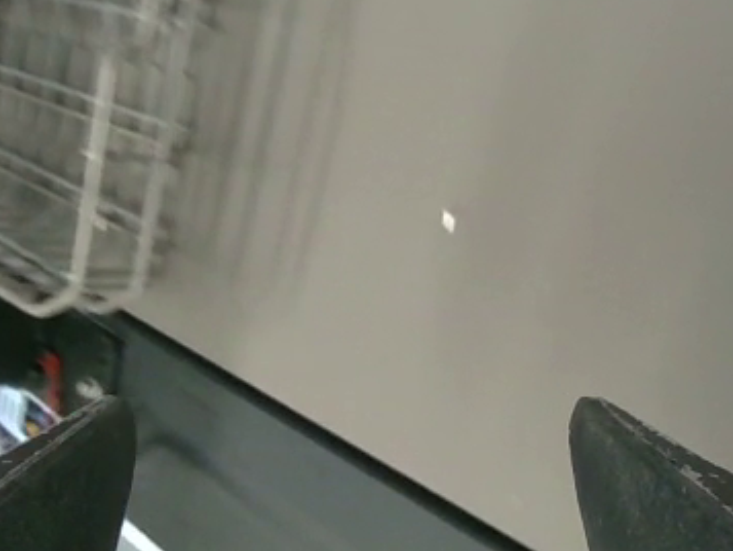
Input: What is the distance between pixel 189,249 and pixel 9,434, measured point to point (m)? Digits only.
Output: 0.253
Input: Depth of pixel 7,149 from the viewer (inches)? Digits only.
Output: 23.0
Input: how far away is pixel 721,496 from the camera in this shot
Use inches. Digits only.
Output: 3.7
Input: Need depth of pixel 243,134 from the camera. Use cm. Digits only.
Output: 43.8
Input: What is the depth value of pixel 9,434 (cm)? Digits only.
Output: 60.1
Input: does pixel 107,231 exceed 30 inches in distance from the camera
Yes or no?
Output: No.
